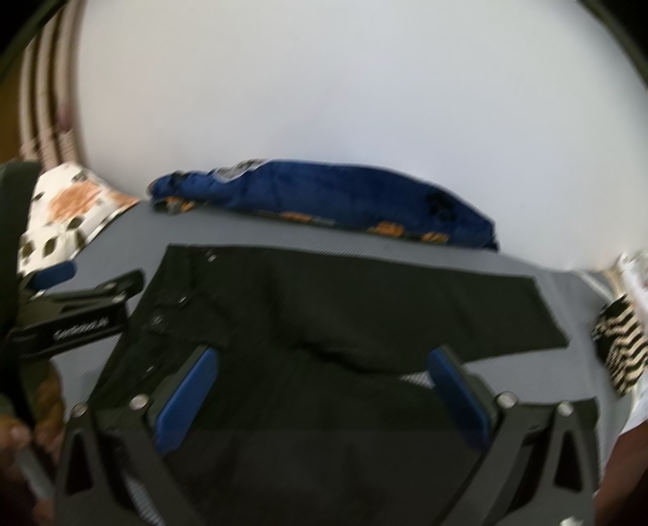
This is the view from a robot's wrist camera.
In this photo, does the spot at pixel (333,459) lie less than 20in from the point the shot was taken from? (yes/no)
yes
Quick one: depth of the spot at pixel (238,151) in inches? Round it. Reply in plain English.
21in.
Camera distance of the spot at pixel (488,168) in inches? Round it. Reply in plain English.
Depth: 17in.
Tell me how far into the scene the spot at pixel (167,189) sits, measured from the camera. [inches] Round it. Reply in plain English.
It's about 20in away.
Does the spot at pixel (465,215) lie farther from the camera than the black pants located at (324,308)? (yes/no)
yes
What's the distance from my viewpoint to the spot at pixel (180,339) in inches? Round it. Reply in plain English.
The depth is 11in.
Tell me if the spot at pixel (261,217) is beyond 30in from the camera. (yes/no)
no
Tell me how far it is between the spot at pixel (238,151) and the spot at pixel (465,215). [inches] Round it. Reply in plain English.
roughly 21in
